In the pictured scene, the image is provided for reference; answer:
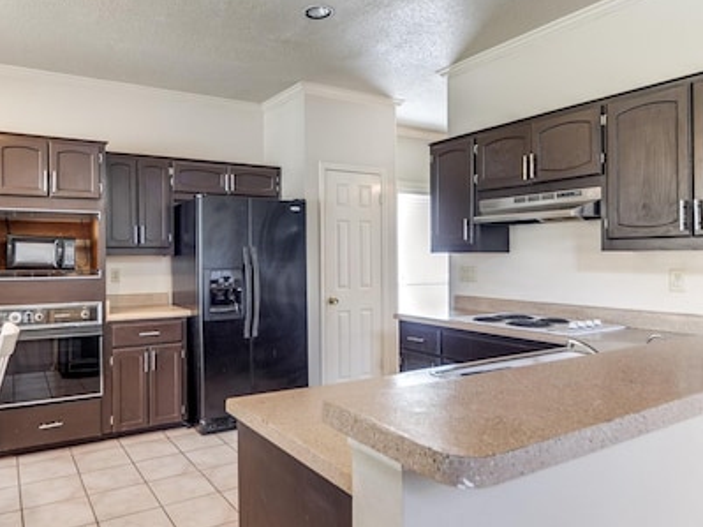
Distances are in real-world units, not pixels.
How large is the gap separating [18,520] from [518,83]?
3865 millimetres

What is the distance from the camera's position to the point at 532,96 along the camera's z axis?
3.49m

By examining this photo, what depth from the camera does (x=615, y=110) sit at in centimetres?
277

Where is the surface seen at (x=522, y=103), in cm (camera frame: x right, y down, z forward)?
(110, -106, 356)

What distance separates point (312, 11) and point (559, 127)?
153 centimetres

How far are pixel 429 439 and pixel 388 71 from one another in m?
3.72

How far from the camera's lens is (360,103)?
4.59m

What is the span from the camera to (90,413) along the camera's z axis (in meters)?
3.30

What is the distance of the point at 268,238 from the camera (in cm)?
387

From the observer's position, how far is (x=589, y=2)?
3.06 metres

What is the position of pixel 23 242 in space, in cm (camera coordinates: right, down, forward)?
(-219, -14, 314)

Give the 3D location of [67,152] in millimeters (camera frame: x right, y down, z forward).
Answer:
(-1929, -754, 3224)

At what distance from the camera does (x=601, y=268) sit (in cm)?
318

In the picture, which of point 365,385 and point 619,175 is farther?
point 619,175

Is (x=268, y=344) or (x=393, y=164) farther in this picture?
(x=393, y=164)

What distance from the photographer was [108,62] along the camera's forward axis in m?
3.46

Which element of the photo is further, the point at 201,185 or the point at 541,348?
the point at 201,185

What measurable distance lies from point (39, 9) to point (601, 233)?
330cm

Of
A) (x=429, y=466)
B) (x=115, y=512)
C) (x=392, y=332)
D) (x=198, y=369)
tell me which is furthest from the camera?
(x=392, y=332)

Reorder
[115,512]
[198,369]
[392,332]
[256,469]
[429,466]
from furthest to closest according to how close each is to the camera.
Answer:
[392,332] → [198,369] → [115,512] → [256,469] → [429,466]

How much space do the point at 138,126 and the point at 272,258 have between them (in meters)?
1.60

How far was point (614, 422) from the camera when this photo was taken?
800mm

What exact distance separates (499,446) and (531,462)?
0.06 metres
